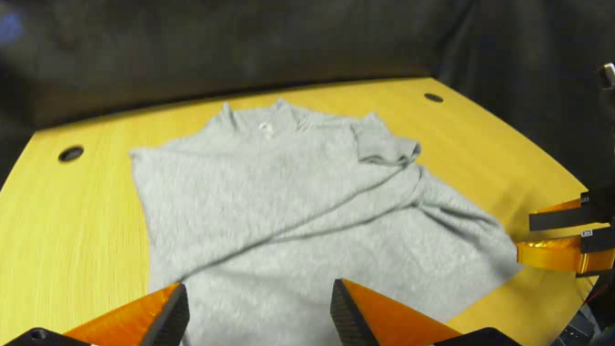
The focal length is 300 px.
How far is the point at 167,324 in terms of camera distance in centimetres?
9.4

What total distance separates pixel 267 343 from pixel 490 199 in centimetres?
40.9

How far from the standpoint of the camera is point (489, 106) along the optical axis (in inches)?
30.26

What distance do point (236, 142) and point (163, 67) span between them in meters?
0.219

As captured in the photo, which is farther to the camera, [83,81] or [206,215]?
[83,81]

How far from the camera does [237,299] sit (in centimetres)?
24.9

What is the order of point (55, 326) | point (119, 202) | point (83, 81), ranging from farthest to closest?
point (83, 81), point (119, 202), point (55, 326)

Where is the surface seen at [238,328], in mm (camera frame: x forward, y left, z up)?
(226, 57, -162)

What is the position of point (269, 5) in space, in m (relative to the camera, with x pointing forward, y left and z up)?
(0.456, 0.058, 0.355)

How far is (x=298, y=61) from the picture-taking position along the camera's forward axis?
0.573m

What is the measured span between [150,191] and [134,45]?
0.999ft

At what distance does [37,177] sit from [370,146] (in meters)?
0.558

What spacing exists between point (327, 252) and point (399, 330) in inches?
8.61

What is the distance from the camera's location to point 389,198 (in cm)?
36.4

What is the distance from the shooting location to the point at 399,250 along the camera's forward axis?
0.313m

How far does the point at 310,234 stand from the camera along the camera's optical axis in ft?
1.053

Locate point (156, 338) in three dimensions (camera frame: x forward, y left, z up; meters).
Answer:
(0.078, 0.051, -0.069)

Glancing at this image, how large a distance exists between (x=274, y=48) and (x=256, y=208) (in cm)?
37.6

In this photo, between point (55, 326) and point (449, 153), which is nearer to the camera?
point (55, 326)

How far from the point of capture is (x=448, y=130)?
580 millimetres

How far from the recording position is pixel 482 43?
0.665 metres

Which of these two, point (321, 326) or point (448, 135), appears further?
point (448, 135)

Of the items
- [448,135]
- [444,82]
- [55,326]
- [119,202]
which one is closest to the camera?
[55,326]
